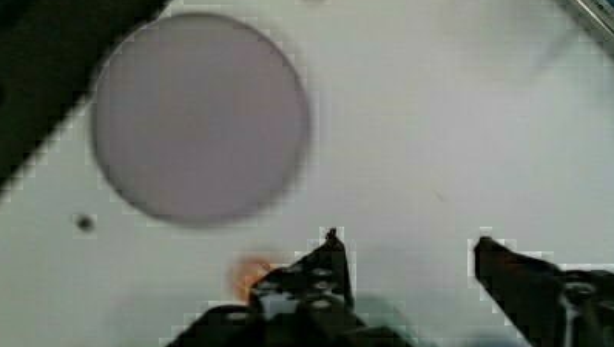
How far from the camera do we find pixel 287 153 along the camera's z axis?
0.545 m

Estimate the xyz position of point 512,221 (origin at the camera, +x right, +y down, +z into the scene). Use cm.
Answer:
(25.1, 5.8, 57.4)

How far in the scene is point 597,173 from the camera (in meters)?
0.575

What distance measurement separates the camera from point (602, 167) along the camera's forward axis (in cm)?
57.6

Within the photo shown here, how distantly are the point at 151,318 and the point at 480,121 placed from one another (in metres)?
0.447

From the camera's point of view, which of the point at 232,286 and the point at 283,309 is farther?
the point at 232,286

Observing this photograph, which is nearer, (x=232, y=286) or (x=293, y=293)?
(x=293, y=293)

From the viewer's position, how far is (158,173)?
52.8 cm

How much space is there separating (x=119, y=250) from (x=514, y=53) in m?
0.516

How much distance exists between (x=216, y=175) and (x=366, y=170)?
0.173 metres

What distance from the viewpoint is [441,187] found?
1.859ft

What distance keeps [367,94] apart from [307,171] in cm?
11.5

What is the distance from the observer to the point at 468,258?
0.572 m

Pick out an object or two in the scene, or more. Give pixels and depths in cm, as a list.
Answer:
- purple plate [198,114]: 51.8 cm

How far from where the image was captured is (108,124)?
1.688 ft

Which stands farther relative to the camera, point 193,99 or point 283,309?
point 193,99

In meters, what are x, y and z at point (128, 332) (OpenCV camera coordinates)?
(-0.201, 0.179, 0.544)

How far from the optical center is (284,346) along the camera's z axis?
0.331 ft
